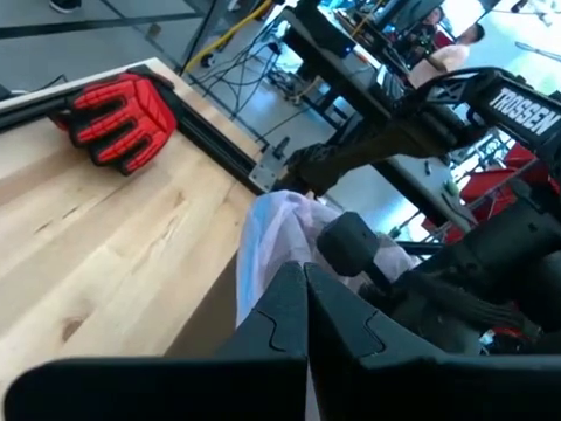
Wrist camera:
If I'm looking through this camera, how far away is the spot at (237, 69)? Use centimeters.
336.0 cm.

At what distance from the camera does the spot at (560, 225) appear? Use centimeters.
25.2 cm.

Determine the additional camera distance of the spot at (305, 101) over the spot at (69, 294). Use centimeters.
325.5 cm.

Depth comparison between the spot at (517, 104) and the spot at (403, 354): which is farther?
The spot at (517, 104).

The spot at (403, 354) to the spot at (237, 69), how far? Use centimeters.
356.1 cm.

